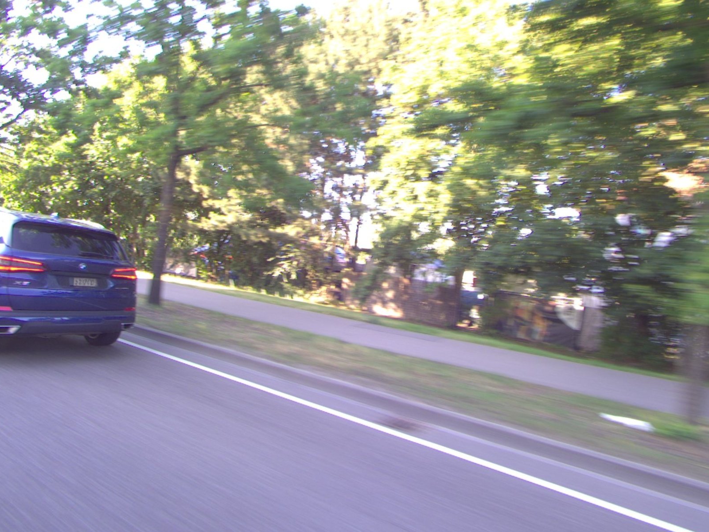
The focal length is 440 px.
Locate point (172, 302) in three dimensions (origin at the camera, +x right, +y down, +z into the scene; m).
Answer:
(-4.90, 0.94, 11.91)

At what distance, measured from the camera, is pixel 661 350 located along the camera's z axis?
44.7 feet

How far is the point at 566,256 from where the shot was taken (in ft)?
38.4

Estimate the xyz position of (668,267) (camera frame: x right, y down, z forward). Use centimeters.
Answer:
(622, 2, 847)

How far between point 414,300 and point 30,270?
1649cm

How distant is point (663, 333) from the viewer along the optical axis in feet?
46.5

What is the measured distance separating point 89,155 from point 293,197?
22.5 m

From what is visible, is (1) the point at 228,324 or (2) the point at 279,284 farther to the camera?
(2) the point at 279,284

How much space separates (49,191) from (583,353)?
33.8m

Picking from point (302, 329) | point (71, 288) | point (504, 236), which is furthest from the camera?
point (504, 236)

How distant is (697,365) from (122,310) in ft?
22.1

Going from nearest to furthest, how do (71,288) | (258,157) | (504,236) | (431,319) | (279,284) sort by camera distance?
(71,288) < (258,157) < (504,236) < (431,319) < (279,284)

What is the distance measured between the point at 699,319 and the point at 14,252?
7.25 metres

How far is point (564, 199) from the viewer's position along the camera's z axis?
10.6 meters

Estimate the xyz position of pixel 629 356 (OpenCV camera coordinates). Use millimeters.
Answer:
(9159, 2887, 14175)

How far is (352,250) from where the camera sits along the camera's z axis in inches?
897

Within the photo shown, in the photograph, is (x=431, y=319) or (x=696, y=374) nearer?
(x=696, y=374)

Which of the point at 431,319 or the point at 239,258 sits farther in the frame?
the point at 239,258

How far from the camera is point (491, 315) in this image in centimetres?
1734

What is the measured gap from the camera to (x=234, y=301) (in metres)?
13.8

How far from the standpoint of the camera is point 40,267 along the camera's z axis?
474 cm

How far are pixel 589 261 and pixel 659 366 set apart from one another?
646cm

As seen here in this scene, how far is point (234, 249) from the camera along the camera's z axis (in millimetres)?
23267
